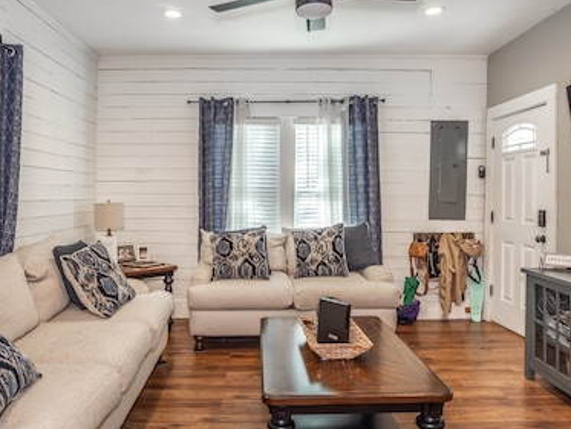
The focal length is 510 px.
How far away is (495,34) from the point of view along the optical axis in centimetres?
447

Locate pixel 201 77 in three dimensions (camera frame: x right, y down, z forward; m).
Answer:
(-0.85, -1.39, 5.20)

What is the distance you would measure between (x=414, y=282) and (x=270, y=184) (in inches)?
68.8

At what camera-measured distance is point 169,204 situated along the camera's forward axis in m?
5.28

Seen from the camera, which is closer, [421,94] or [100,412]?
[100,412]

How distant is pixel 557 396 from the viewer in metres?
3.18

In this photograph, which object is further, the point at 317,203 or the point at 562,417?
the point at 317,203

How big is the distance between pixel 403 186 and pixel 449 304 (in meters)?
1.28

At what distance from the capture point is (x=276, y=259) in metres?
4.87

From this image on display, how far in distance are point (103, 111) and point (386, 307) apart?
3.42 meters

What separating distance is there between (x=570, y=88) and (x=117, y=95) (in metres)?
4.09

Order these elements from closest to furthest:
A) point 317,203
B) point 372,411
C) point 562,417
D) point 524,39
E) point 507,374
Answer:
point 372,411 < point 562,417 < point 507,374 < point 524,39 < point 317,203

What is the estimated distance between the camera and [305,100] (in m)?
5.18

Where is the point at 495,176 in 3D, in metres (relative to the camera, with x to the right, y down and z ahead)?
(2.07, -0.37, 4.97)

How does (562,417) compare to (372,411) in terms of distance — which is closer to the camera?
(372,411)

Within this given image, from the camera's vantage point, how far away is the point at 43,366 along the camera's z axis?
7.50 ft

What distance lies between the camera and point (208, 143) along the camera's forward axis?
5.06 m

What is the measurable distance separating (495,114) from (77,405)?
14.7 ft

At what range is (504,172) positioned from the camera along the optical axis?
479cm

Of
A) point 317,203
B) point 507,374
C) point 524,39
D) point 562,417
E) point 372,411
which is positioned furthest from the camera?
point 317,203

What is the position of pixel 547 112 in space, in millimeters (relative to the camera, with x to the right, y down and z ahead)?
(2098, -814, 4042)

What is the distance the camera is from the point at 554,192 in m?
3.94

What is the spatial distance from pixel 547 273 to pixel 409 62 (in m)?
2.75
